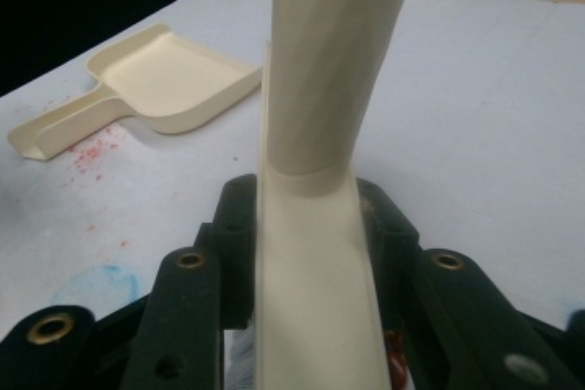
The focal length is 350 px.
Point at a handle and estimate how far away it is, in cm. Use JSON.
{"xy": [39, 138], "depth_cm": 25.6}
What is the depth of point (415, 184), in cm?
18.9
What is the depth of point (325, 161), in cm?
9.5
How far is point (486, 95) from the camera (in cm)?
22.6
